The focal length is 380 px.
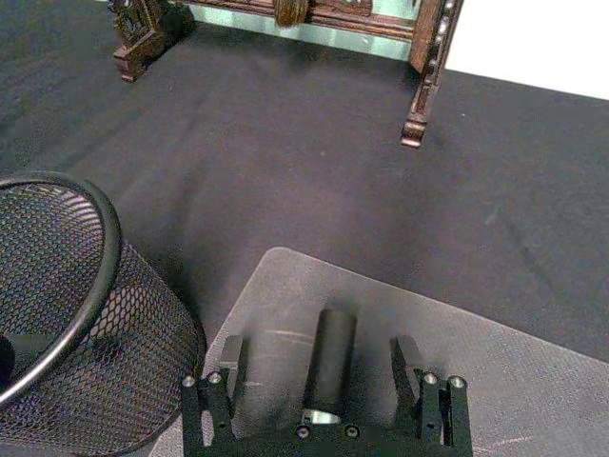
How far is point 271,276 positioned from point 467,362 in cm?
11.1

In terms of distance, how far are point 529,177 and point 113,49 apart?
379 millimetres

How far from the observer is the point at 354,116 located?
11.36 inches

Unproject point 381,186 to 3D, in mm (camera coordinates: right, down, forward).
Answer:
(52, -28, 249)

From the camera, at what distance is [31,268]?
0.530 ft

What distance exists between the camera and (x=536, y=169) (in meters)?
0.249

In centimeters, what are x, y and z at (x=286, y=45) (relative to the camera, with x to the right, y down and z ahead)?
(-1.4, -17.1, 34.7)

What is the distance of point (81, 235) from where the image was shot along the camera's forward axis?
0.159m

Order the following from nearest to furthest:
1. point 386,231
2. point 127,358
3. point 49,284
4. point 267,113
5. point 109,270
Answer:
1. point 109,270
2. point 127,358
3. point 49,284
4. point 386,231
5. point 267,113

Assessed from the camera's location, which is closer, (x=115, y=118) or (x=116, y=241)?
(x=116, y=241)

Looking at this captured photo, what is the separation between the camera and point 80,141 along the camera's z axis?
293mm

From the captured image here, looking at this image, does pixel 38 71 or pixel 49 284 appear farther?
pixel 38 71

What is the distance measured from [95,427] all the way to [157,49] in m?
0.319

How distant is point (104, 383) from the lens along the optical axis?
12.5 centimetres

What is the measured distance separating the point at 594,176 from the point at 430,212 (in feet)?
0.373

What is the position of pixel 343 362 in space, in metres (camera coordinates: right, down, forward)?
(0.019, 0.061, 0.171)

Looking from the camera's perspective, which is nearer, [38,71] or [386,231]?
[386,231]

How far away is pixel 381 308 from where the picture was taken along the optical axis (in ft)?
0.662

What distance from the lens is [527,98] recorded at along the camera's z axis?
0.946 ft

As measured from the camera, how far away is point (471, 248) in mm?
219

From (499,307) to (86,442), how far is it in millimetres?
200

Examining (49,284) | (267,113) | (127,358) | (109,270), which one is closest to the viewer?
(109,270)

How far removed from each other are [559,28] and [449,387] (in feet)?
0.876
